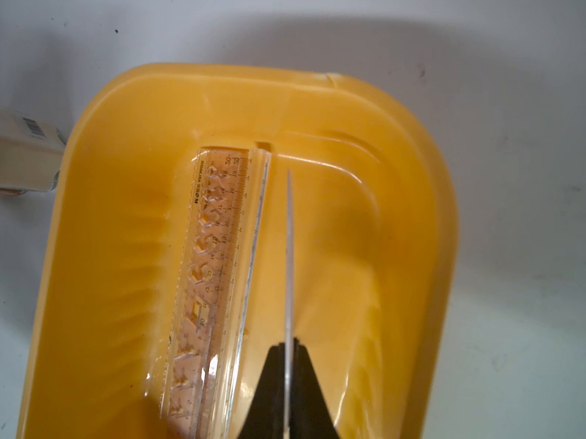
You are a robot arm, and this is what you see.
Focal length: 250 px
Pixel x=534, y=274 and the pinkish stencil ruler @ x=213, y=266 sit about 172 mm from each other.
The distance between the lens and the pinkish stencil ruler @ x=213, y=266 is 159 mm.
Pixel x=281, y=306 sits 149 mm from the camera.
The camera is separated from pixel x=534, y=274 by 123 mm.
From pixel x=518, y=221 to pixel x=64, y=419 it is 253 mm.
